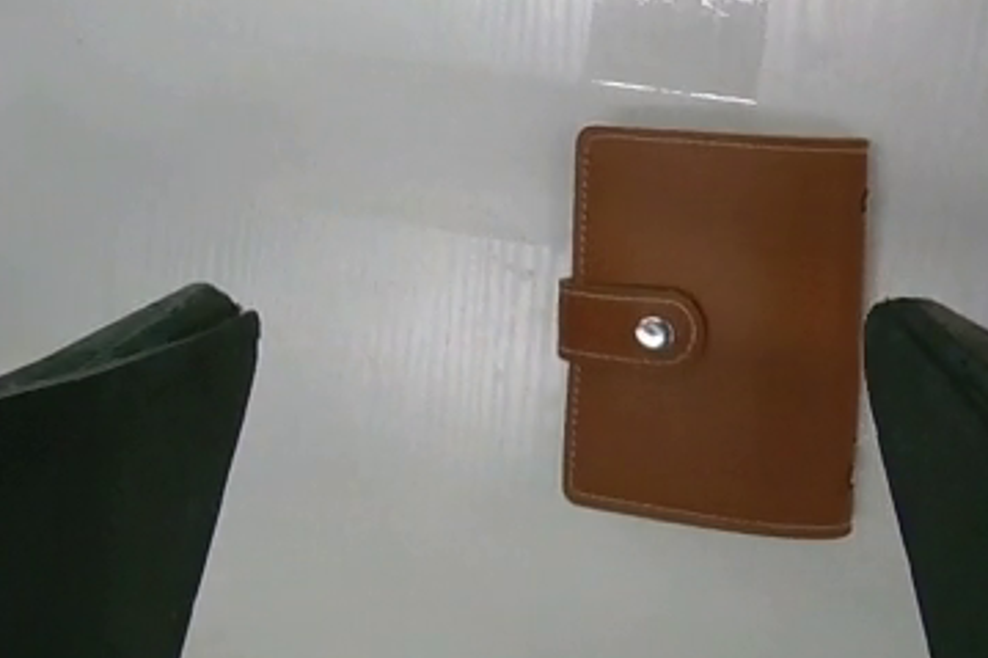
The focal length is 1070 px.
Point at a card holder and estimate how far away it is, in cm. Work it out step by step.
Position in the image: (716, 331)
Edges: (701, 525), (720, 134)
Size in the image = √((720 - 701)² + (525 - 134)²) = 391 px
True size ≈ 10.6 cm
Depth = focal length × true size / size in the image = 1070 × 10.6 / 391 = 29.0 cm
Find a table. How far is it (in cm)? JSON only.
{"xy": [34, 83], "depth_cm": 33.7}
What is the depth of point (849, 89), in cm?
28.2
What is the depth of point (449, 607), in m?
0.321
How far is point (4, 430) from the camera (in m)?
0.090
